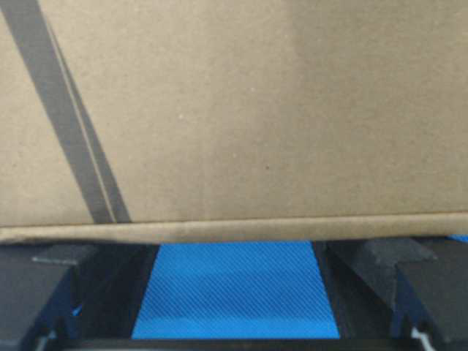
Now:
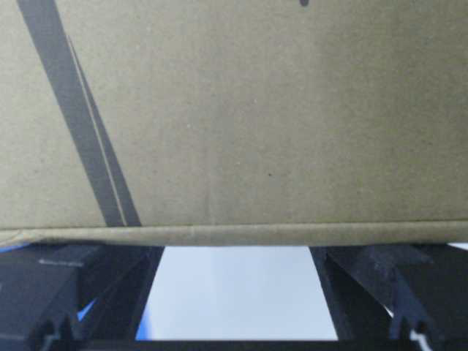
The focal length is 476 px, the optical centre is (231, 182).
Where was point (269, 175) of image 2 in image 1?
moved
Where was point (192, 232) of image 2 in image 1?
moved
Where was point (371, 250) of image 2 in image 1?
on the gripper
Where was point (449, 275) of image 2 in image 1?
on the gripper
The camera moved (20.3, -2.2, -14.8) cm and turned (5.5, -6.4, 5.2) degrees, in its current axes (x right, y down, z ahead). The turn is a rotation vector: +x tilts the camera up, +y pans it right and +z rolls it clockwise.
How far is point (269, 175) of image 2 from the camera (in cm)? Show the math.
Same point in image 1: it moved, so can't triangulate
Depth ≈ 9.6 cm
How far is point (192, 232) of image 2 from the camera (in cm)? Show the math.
Same point in image 1: it moved, so can't triangulate
Depth ≈ 9.9 cm
